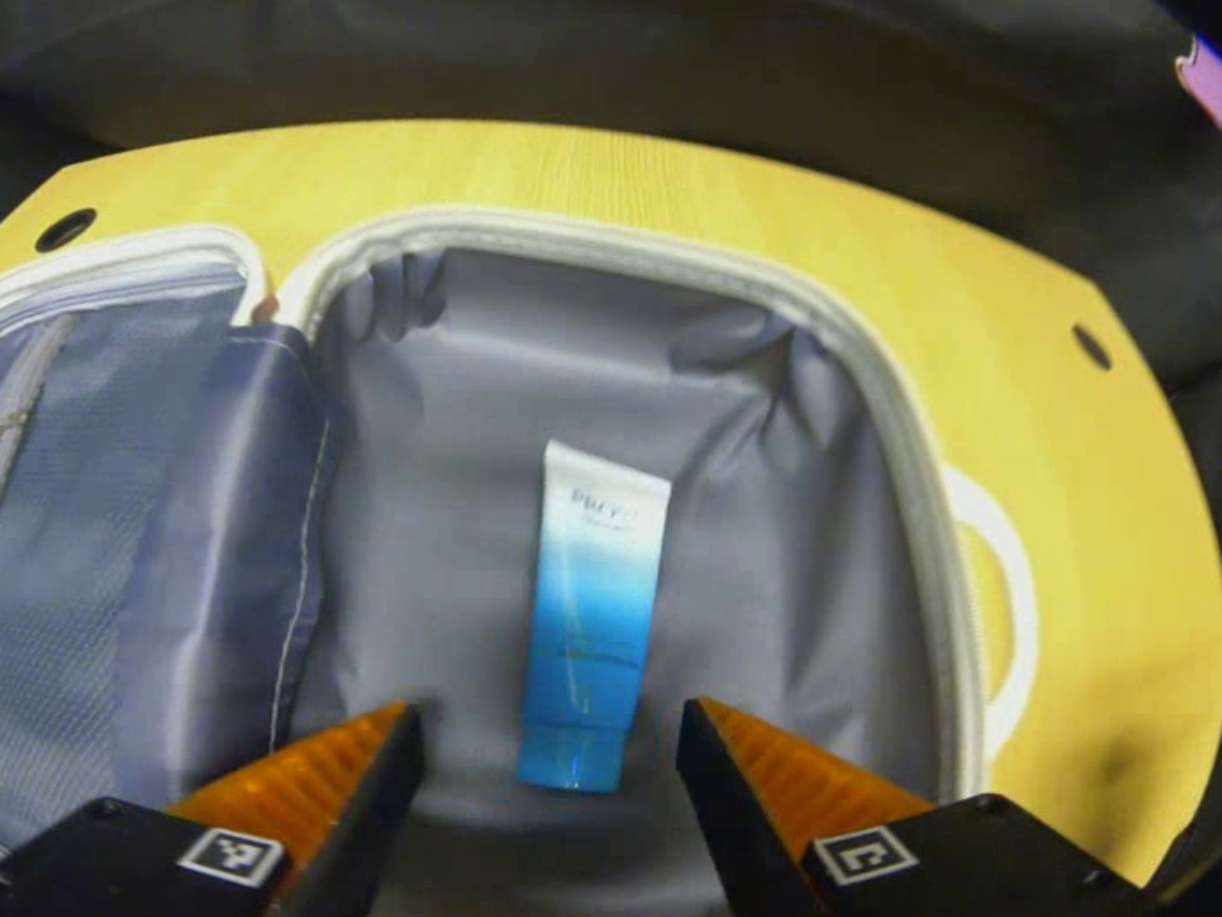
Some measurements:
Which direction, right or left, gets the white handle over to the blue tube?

left

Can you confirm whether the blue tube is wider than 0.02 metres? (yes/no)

yes

